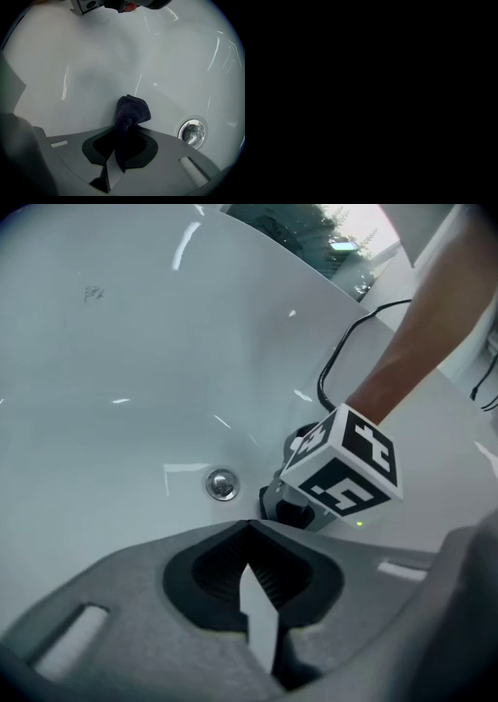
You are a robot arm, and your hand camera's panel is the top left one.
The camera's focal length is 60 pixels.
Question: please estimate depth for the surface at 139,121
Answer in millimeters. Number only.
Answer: 83

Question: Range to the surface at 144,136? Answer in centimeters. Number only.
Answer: 6.1

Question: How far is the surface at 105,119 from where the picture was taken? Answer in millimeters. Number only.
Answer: 120

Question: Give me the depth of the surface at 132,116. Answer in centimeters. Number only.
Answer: 8.2

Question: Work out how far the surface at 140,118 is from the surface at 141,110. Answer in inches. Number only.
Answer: 0.5

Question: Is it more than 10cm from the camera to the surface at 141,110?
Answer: No.

